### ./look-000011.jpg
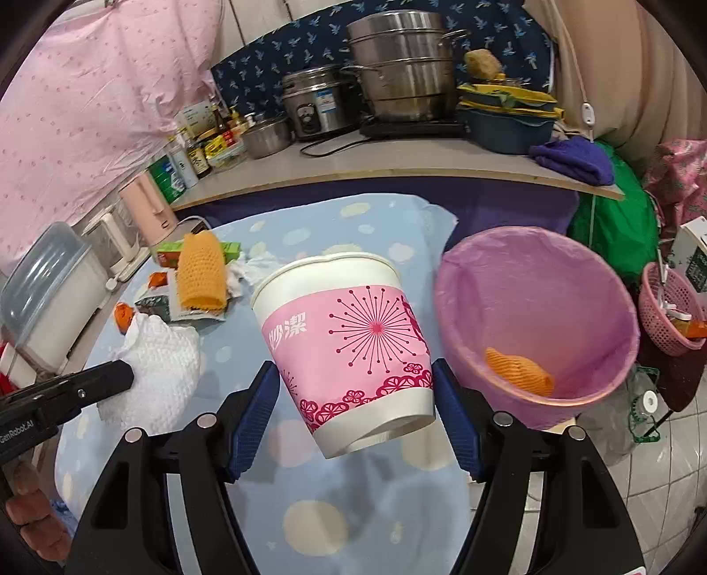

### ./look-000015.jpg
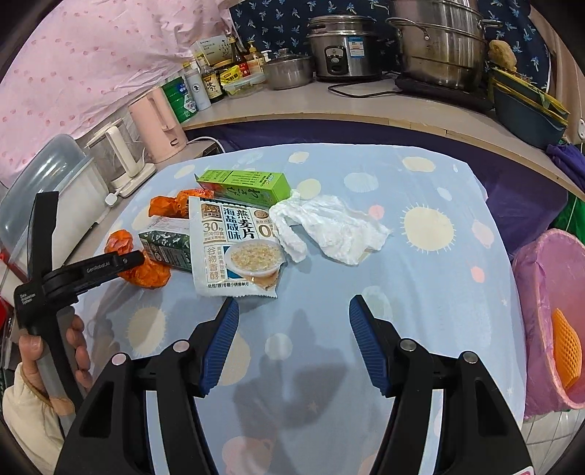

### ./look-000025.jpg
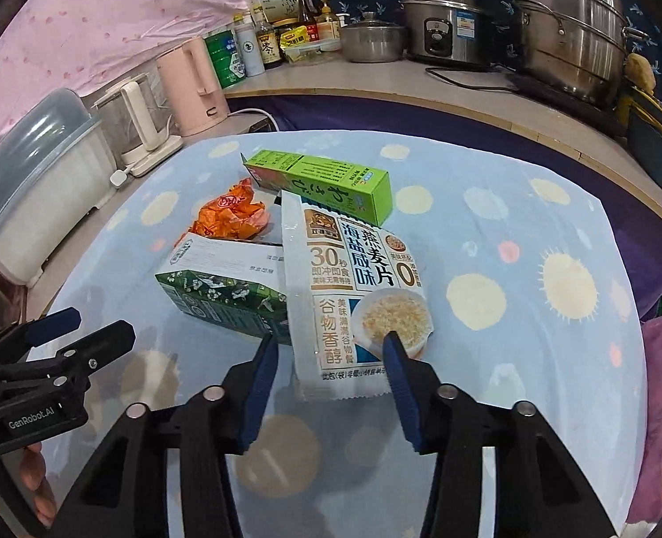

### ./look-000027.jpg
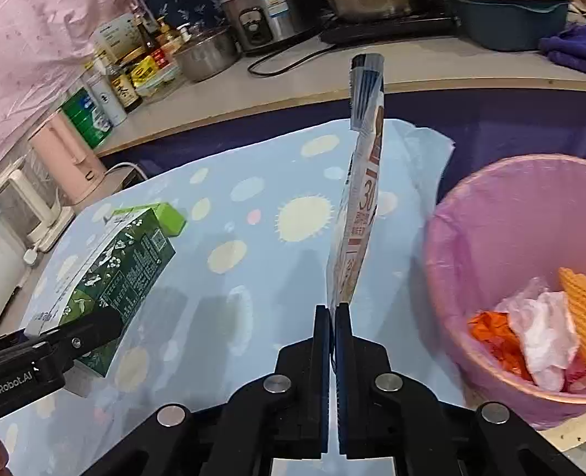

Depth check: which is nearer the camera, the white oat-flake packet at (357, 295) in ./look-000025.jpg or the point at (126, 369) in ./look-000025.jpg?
white oat-flake packet at (357, 295) in ./look-000025.jpg

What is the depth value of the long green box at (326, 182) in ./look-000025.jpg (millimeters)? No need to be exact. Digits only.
207

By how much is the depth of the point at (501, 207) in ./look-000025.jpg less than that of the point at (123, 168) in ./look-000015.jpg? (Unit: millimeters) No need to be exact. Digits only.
314

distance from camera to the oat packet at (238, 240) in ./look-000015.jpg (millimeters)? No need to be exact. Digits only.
213

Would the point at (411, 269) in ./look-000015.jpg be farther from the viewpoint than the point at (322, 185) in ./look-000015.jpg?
No

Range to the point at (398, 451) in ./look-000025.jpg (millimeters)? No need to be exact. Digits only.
121

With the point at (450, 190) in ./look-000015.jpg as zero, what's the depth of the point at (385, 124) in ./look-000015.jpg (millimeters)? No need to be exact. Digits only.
119

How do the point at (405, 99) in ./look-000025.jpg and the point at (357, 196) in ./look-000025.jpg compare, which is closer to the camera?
point at (357, 196) in ./look-000025.jpg

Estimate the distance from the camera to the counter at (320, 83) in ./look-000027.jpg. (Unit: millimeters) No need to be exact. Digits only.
533

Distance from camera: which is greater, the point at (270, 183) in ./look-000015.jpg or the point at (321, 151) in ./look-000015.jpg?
point at (321, 151) in ./look-000015.jpg

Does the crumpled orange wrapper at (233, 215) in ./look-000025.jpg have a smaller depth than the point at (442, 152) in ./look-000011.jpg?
Yes

